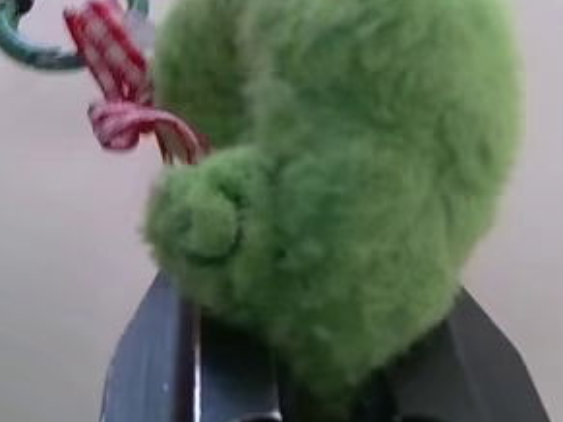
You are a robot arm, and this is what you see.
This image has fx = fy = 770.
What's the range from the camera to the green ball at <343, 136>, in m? Roughly 0.06 meters from the viewpoint.
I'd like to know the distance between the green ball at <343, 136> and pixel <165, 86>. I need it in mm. It's about 31 millimeters.
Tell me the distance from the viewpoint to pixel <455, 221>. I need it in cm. I'd estimate 7 centimeters.
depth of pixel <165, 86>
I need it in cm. 9 centimeters from the camera.
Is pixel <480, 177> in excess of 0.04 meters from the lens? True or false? true
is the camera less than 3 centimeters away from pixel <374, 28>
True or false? false
